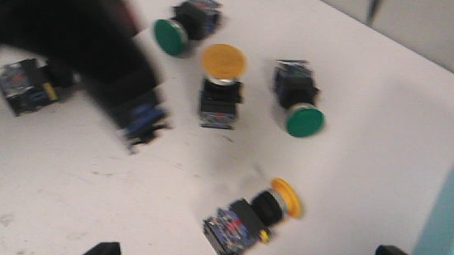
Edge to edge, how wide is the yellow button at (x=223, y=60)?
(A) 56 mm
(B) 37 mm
(B) 37 mm
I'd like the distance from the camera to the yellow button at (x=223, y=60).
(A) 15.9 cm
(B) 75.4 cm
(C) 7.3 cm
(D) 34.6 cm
(D) 34.6 cm
